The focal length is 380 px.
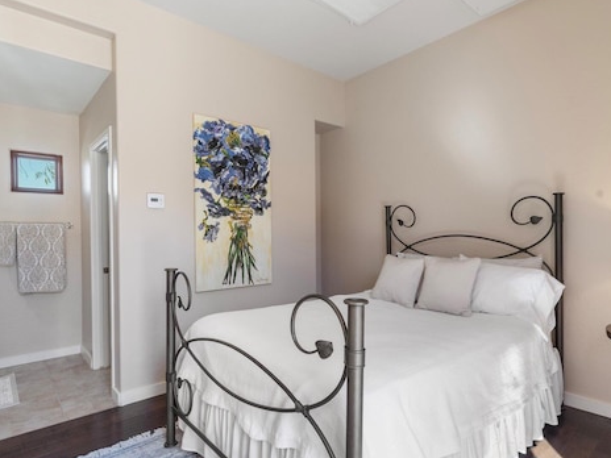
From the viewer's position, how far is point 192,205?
9.99ft

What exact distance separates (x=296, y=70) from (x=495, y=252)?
2.49 metres

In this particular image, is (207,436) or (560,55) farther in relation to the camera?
(560,55)

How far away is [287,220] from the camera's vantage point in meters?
3.62

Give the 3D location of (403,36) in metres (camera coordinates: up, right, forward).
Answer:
(1.60, 0.83, 3.15)

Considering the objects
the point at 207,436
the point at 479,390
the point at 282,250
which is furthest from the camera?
the point at 282,250

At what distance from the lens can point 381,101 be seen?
3719mm

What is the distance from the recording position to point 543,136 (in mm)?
2501

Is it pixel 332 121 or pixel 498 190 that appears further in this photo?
pixel 332 121

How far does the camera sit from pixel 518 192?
265 cm

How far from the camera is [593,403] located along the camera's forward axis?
221cm

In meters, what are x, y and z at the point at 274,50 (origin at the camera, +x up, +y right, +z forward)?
(1.59, -0.26, 3.49)

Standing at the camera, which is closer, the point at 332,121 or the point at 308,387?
the point at 308,387

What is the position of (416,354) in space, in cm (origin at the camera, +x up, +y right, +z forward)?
(-53, 47, 153)

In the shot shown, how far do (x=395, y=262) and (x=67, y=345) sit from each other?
3.33 meters

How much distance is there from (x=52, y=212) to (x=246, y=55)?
2402 millimetres

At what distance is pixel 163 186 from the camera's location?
2909 mm

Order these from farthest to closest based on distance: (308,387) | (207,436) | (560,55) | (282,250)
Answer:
(282,250), (560,55), (207,436), (308,387)

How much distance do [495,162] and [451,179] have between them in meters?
0.39

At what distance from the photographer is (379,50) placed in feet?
11.2

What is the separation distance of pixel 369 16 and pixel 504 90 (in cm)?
115

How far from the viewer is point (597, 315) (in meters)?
2.21

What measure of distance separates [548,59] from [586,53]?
233 mm
